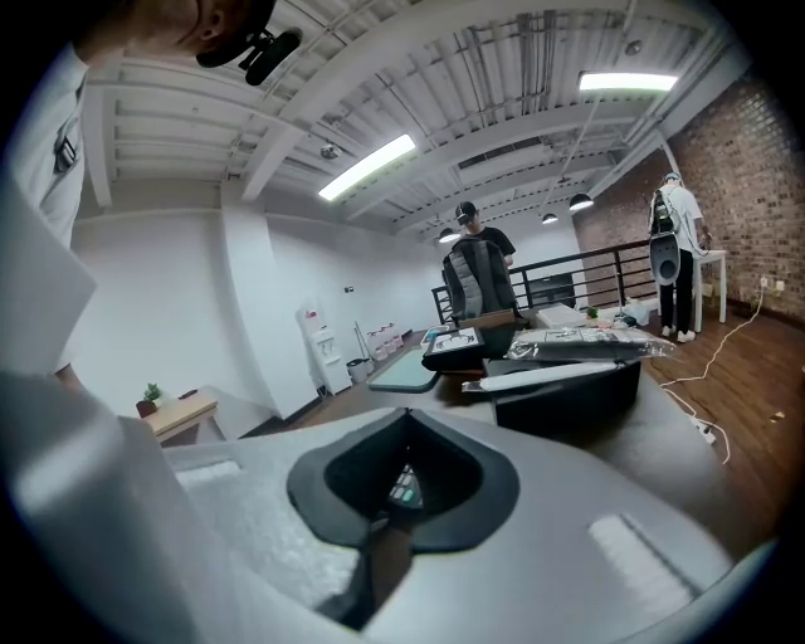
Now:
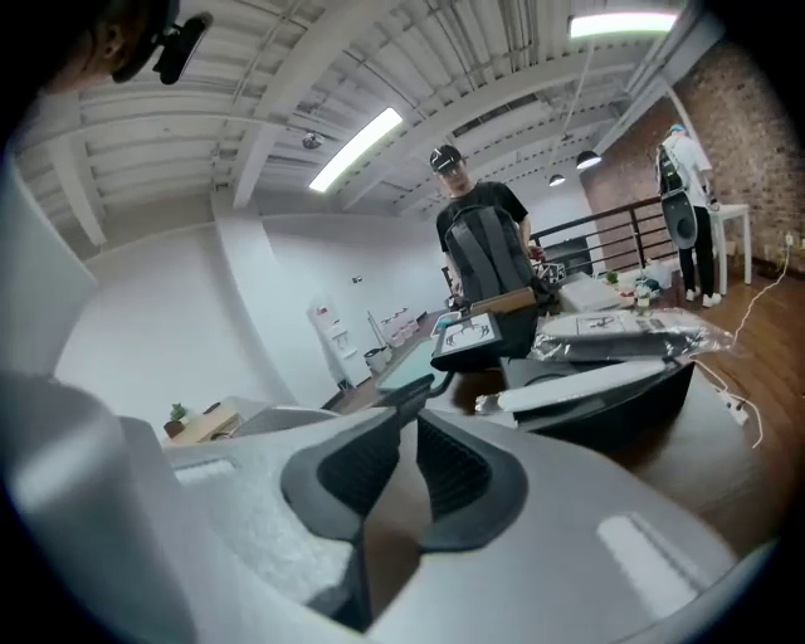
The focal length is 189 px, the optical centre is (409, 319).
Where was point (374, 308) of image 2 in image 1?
[361, 320]
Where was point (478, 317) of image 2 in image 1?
[465, 330]
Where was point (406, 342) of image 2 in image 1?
[389, 356]
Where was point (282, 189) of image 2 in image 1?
[291, 191]
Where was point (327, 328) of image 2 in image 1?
[314, 333]
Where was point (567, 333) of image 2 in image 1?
[537, 340]
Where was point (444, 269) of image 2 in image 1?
[434, 290]
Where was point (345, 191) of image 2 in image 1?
[349, 203]
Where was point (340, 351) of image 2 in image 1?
[323, 357]
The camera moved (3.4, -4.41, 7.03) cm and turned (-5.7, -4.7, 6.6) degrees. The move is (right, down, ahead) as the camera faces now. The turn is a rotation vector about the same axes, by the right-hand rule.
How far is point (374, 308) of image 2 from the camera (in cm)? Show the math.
Same point in image 1: (361, 320)
Lens distortion: small
Without the rotation = (361, 320) rotated by (5.7, 4.7, -6.6) degrees = (376, 306)
Shift in x = 376 - 374 = 2 px, too small to triangulate
Estimated depth ≈ 333.5 cm
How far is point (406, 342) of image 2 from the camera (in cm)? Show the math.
Same point in image 1: (389, 356)
Lens distortion: small
Without the rotation = (389, 356) rotated by (5.7, 4.7, -6.6) degrees = (408, 338)
Shift in y = 338 - 342 = -4 px, too small to triangulate
Estimated depth ≈ 333.4 cm
